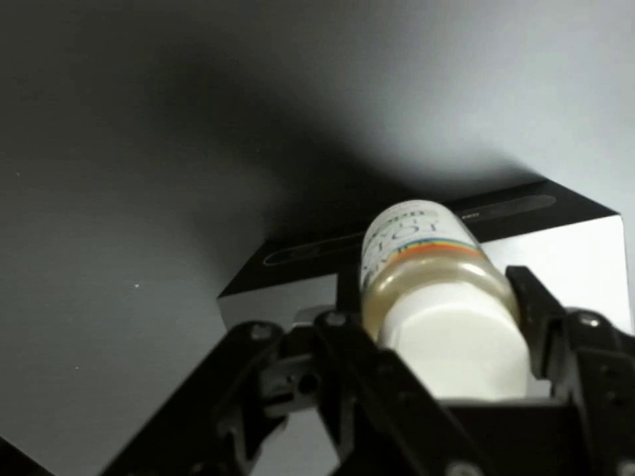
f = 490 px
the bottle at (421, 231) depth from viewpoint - 0.165 metres
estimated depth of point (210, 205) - 0.348 metres
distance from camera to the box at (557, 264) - 0.220 metres
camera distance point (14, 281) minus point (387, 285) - 0.240 metres
